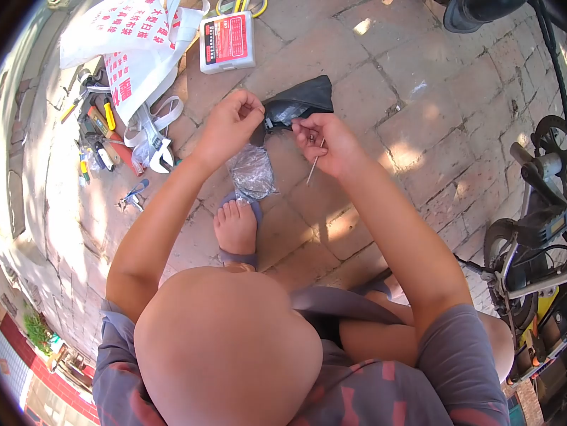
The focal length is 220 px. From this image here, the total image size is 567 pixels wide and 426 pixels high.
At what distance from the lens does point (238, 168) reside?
0.415 meters

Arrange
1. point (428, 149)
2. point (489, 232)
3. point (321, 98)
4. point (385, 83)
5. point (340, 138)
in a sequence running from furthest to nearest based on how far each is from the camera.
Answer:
1. point (489, 232)
2. point (428, 149)
3. point (385, 83)
4. point (321, 98)
5. point (340, 138)

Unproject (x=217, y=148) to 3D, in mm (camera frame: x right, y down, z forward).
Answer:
(-87, -84, 268)

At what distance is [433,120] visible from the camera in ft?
1.226

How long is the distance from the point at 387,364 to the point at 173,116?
0.524 m

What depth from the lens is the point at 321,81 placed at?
0.320 metres

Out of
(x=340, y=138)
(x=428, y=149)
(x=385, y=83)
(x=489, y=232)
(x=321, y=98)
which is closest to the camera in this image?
(x=340, y=138)

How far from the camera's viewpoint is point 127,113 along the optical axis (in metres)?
0.308

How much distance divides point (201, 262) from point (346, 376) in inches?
19.39

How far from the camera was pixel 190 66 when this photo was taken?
337 millimetres

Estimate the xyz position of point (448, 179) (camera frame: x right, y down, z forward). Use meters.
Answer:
(0.418, -0.090, 0.433)

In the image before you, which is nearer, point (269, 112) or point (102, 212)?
point (269, 112)

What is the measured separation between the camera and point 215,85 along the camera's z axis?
1.173ft

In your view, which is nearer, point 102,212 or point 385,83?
point 385,83

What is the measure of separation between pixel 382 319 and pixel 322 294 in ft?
0.437

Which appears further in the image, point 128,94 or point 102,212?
point 102,212

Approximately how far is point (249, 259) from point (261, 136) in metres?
0.252

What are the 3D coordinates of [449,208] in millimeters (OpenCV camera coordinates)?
(451, -16, 467)

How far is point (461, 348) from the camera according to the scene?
131 mm

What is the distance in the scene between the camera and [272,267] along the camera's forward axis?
1.835 ft

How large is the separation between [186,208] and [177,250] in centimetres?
33.0

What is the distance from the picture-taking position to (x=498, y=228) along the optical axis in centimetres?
41.5

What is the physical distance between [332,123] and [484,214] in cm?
62.3
